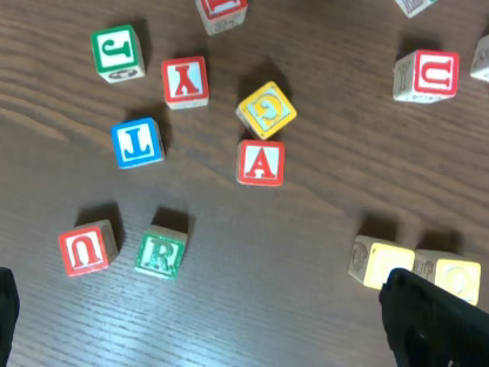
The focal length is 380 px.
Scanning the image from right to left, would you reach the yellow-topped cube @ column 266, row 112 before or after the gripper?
Before.
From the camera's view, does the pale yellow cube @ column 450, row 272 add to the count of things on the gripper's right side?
Yes.
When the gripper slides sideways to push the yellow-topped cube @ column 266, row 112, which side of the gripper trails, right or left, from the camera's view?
Left.
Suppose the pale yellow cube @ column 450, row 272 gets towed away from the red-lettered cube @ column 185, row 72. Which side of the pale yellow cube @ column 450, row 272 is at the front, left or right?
Right.
